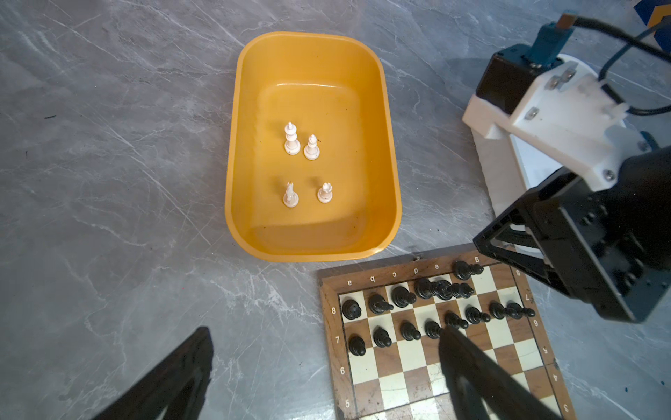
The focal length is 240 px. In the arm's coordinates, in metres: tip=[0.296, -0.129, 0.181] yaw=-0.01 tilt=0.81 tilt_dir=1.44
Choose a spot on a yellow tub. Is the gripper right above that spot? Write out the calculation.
Yellow tub: pixel (232, 163)
Spot straight below the gripper: (306, 311)
Error right in the picture ≈ -0.074 m
Error up in the picture ≈ 0.124 m
Picture right, in the arm's axes = (cos(yaw), sin(yaw)) = (cos(-0.01), sin(-0.01)) = (1.000, -0.010)
Picture up, in the arm's axes = (-sin(yaw), cos(yaw)) = (0.010, 1.000)
Move = error right * picture right + error up * picture up = -0.074 * (1.000, -0.010) + 0.124 * (0.010, 1.000) = (-0.073, 0.125) m
Goal = tip + move = (0.296, -0.129) + (-0.073, 0.125) = (0.223, -0.004) m
Length of the move = sqrt((-0.073)^2 + 0.125^2) = 0.145 m
Lined up (within 0.02 m)? 0.145 >= 0.02, so no
